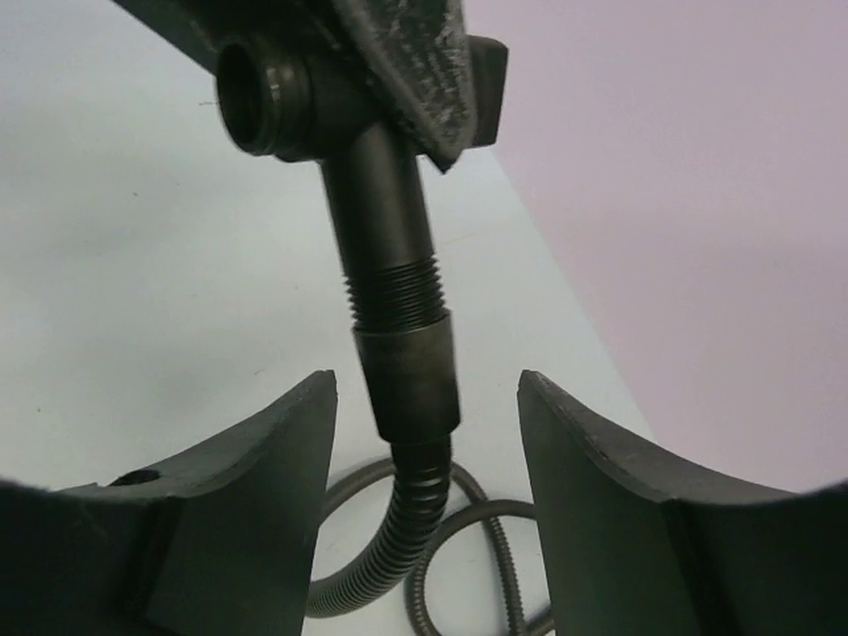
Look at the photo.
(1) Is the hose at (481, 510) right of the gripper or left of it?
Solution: Right.
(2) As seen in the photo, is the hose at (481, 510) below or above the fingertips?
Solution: Below.
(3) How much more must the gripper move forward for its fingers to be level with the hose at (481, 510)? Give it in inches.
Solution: 2.5 inches.
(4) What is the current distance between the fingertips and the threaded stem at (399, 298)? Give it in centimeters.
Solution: 5.4 centimeters.
